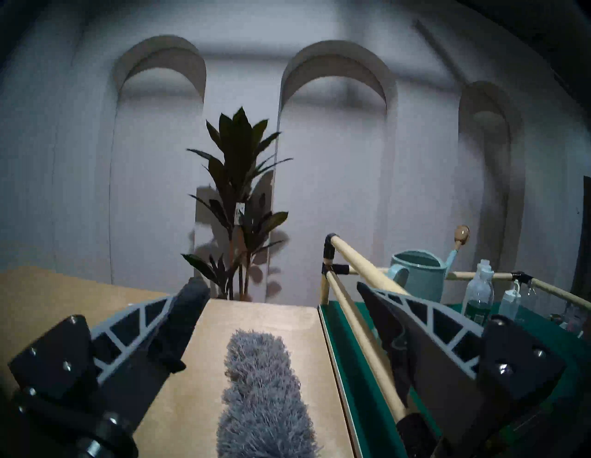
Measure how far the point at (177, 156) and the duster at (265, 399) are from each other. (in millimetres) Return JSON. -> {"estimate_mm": 1685}
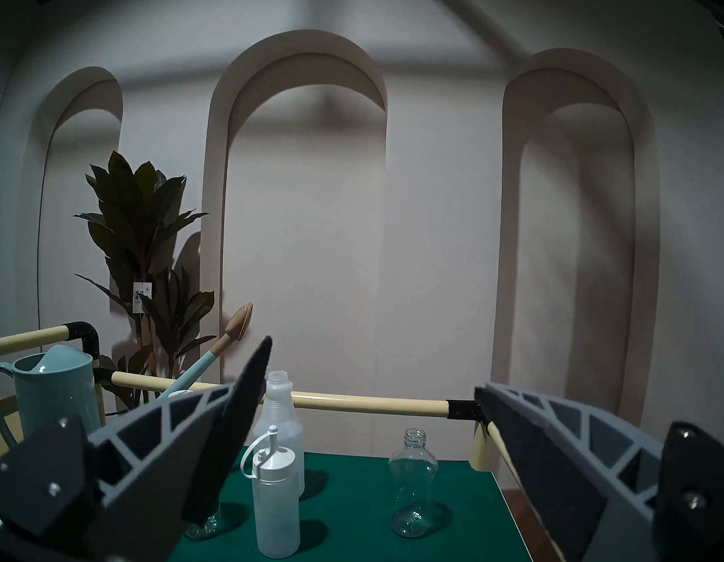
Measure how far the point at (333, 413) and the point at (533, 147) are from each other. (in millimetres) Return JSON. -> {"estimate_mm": 1619}
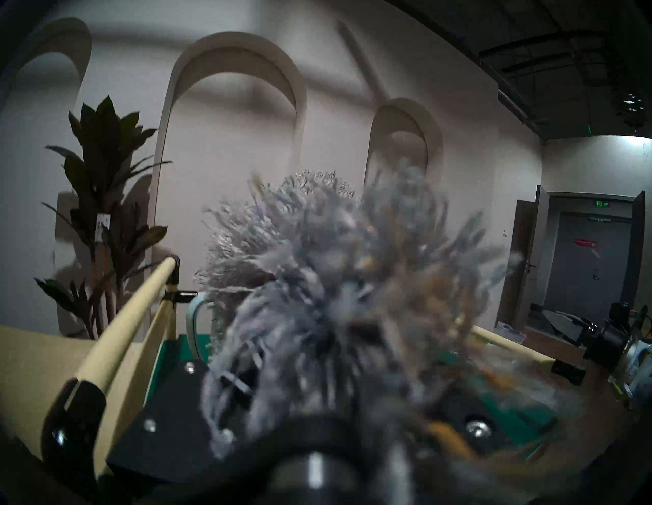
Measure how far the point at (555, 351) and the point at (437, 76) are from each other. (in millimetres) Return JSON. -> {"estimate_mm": 3611}
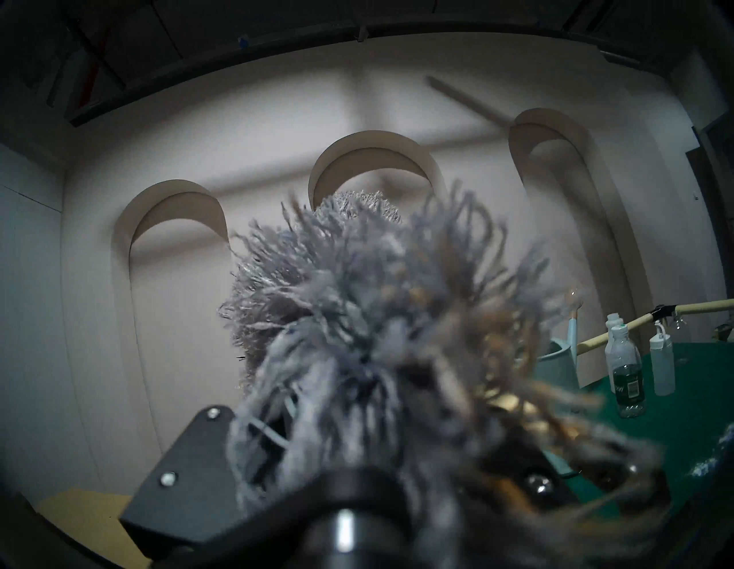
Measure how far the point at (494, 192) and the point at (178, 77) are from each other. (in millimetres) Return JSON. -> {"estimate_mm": 2345}
